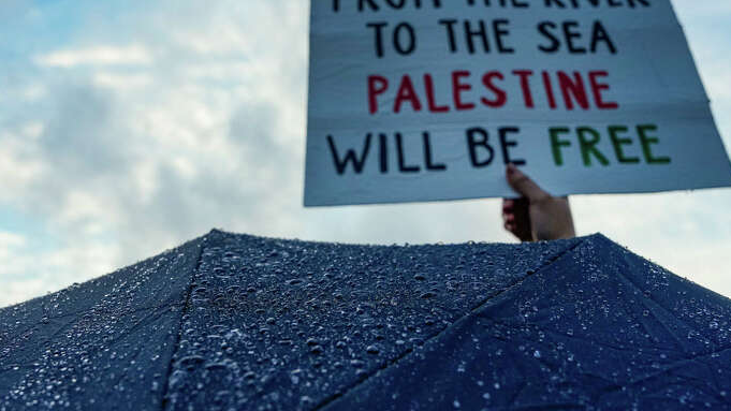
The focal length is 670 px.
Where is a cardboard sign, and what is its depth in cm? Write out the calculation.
Location: (501, 85)
Edges: (308, 75), (707, 98)
Size in the image = sqrt((707 - 308)^2 + (98 - 75)^2) = 400 px
Actual size: about 55.0 cm
Depth = focal length * actual size / size in the image = 670 * 55.0 / 400 = 92.1 cm
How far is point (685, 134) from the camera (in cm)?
89.2
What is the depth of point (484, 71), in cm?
93.3
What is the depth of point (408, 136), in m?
0.866
